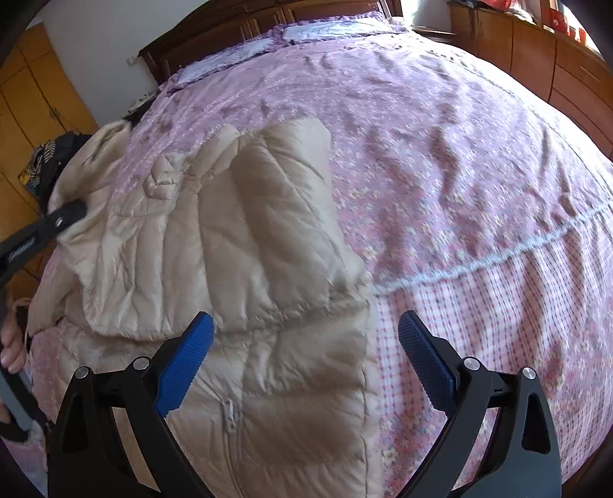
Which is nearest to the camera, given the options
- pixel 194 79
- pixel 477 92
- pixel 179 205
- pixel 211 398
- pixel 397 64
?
pixel 211 398

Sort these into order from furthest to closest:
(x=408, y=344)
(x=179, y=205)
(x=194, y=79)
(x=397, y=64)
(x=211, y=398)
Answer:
1. (x=194, y=79)
2. (x=397, y=64)
3. (x=179, y=205)
4. (x=211, y=398)
5. (x=408, y=344)

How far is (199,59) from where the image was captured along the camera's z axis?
116.5 cm

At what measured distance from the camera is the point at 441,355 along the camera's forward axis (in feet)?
0.226

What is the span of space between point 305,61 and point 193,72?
3.198 feet

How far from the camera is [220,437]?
11.5 centimetres

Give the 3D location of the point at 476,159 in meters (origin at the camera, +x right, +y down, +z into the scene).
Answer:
(0.193, -0.104, 0.202)

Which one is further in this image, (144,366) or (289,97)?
(289,97)

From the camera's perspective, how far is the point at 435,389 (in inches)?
2.57

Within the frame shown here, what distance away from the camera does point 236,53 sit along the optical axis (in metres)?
1.007

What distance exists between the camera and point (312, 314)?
5.78 inches

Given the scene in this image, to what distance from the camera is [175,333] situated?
15.2 cm

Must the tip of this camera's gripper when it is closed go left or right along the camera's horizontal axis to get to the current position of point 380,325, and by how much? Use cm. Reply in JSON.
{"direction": "right", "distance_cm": 4.9}

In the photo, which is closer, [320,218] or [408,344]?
[408,344]

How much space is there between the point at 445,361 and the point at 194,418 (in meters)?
0.161

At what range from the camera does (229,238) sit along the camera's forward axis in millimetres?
172

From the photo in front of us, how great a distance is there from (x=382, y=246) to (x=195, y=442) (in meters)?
0.207

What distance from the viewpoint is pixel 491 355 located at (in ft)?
0.368

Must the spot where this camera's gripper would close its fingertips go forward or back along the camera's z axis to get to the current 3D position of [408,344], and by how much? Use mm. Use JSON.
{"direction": "back", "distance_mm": 35}

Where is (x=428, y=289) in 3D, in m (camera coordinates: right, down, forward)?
(0.087, 0.026, 0.149)

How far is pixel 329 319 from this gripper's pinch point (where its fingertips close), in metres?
0.019

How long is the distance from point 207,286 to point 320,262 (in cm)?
8.8

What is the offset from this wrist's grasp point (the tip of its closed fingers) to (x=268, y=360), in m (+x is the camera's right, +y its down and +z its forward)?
(-0.024, 0.033, 0.009)

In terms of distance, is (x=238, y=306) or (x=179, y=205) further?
(x=179, y=205)

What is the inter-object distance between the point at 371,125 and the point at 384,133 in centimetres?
2.8

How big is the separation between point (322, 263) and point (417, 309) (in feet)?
0.237

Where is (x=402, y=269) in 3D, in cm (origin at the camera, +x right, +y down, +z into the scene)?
(7.1, 1.3, 16.2)
